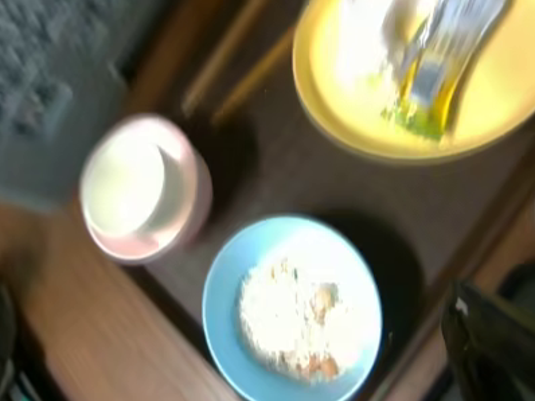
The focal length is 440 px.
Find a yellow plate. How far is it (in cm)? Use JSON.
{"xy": [526, 55], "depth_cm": 28.2}
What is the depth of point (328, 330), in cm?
29.5
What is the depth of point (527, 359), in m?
0.070
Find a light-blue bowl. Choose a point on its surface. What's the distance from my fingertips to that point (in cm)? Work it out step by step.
Where the fingertips would meet: pixel (218, 319), depth ~ 9.5 cm
Light-blue bowl: pixel (301, 236), depth ~ 31.0 cm
Ahead = object depth - fingertip depth = 31.0 - 9.5 = 21.5 cm
Right of the fingertips ~ 5.9 cm
Down from the fingertips ~ 2.0 cm
Distance = sqrt(ahead**2 + right**2 + down**2) = sqrt(21.5**2 + 5.9**2 + 2.0**2) = 22.4 cm
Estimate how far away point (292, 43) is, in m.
0.381
